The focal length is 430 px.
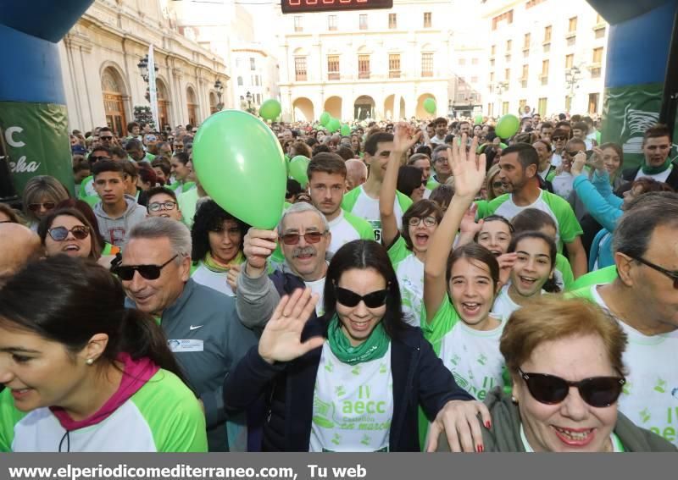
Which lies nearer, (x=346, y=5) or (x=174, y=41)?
(x=346, y=5)

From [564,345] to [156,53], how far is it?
29.5m

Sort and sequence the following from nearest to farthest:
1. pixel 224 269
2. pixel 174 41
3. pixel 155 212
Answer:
pixel 224 269
pixel 155 212
pixel 174 41

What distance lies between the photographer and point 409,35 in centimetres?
4738

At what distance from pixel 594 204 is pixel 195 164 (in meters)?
2.78

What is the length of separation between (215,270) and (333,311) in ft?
3.50

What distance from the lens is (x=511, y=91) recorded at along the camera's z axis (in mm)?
47844

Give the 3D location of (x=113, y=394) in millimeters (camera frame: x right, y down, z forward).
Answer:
(-734, 506, 1397)

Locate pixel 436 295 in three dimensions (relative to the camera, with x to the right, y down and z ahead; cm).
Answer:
(50, 28, 219)

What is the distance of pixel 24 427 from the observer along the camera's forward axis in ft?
4.78

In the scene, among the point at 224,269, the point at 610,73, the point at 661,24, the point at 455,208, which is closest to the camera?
the point at 455,208

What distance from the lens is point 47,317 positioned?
4.11ft

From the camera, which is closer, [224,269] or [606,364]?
[606,364]

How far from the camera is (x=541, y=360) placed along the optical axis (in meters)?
1.34

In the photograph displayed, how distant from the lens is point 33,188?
3.65 meters

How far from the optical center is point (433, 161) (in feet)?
20.1

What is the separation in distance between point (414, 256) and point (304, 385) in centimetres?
157

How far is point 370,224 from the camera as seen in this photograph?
3.79m

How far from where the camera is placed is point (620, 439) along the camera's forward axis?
1.39m

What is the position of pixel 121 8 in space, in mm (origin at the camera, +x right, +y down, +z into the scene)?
(-10748, -11439, 21188)

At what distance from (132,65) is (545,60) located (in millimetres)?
37052

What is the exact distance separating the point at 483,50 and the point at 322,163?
2481 inches
